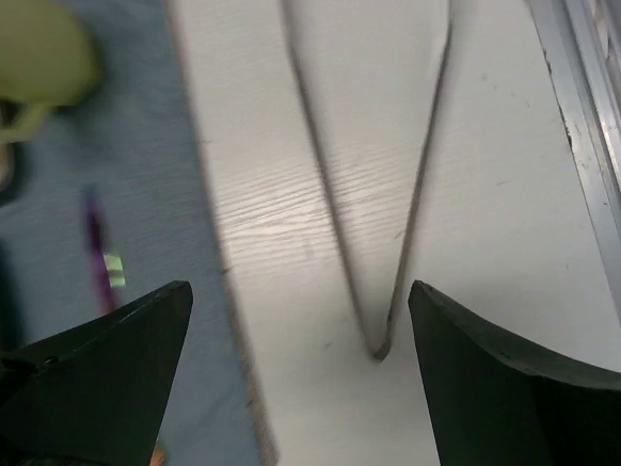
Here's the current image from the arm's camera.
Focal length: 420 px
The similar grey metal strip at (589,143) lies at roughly 25.7 cm from the camera.
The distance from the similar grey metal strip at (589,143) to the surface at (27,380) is 30.1 cm.
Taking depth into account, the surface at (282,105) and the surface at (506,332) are 22.5 cm apart.
